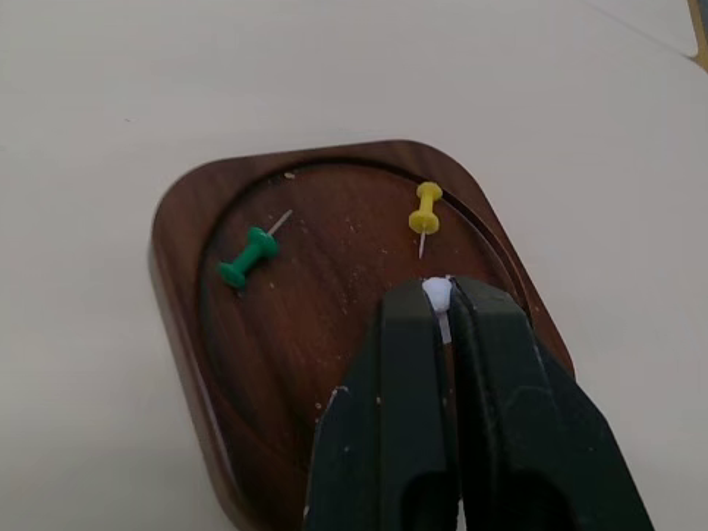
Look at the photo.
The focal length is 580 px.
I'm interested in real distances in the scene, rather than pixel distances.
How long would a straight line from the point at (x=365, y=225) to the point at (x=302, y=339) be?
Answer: 0.037 m
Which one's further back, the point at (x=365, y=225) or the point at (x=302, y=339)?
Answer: the point at (x=365, y=225)
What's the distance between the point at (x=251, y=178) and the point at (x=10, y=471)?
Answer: 0.079 m
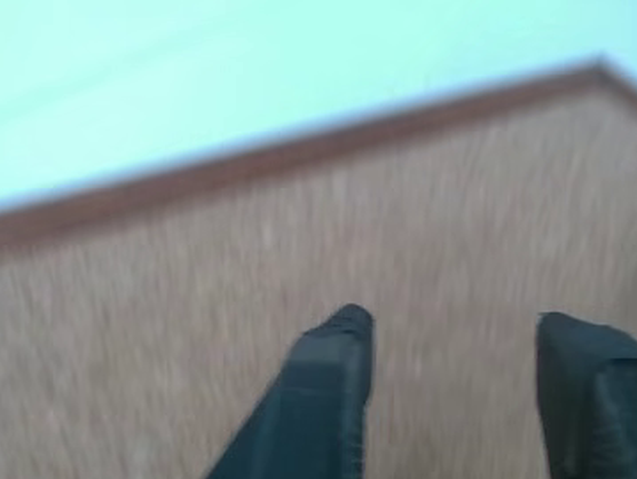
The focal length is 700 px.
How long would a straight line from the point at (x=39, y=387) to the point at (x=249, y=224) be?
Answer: 0.073 m
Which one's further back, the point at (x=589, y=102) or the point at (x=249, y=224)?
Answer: the point at (x=589, y=102)
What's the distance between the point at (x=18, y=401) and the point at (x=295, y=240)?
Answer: 0.083 m
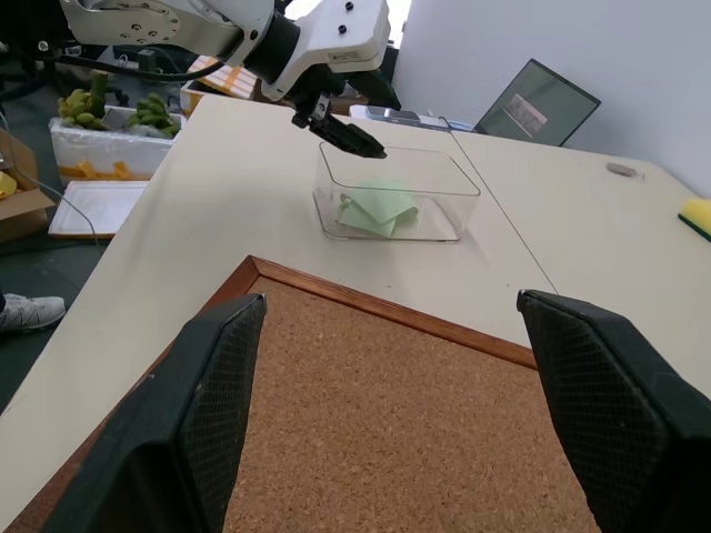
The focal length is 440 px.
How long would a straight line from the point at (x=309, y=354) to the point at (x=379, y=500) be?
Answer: 0.095 m
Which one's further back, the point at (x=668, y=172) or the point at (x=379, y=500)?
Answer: the point at (x=668, y=172)
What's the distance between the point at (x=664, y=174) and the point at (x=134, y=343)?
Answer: 0.860 m
